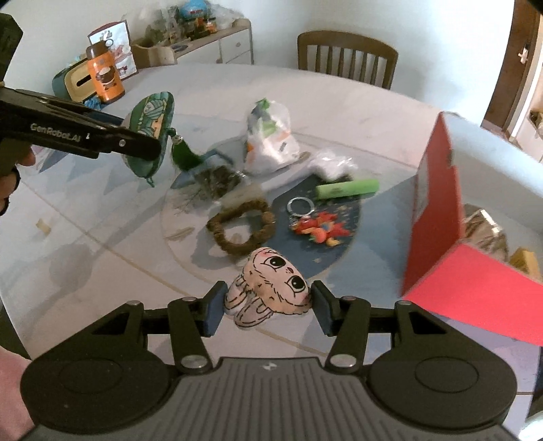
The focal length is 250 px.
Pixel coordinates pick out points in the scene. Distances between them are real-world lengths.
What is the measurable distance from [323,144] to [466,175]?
205 mm

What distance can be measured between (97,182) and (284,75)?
1.447 feet

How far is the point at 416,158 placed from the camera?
321mm

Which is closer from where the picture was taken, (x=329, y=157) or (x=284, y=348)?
(x=284, y=348)

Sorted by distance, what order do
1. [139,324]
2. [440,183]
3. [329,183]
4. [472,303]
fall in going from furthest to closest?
[329,183] > [440,183] > [472,303] > [139,324]

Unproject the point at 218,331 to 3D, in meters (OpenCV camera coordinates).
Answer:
(-0.045, 0.086, 0.201)

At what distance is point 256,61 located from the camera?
106.6 centimetres

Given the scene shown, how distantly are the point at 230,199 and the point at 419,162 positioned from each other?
27.1 cm

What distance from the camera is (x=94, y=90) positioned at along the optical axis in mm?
518

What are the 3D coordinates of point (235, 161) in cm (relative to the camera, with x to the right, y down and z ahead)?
(-4.6, -8.8, 32.2)

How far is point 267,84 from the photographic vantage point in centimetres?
46.8

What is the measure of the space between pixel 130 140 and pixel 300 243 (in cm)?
18.5

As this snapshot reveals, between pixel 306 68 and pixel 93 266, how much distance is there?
3.473 feet

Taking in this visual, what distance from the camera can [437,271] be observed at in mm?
151

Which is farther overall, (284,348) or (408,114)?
(408,114)

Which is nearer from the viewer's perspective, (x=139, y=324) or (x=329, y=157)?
(x=139, y=324)

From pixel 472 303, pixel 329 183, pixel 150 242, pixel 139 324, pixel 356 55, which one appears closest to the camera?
pixel 139 324

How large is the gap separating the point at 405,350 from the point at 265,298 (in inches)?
2.87

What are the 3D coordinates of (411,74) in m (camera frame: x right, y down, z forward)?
(0.599, -0.661, 0.817)

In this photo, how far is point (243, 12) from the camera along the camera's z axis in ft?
2.80

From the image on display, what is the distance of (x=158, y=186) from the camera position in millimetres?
301

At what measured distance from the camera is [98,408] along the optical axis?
3.4 centimetres

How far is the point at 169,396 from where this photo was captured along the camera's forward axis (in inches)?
1.71
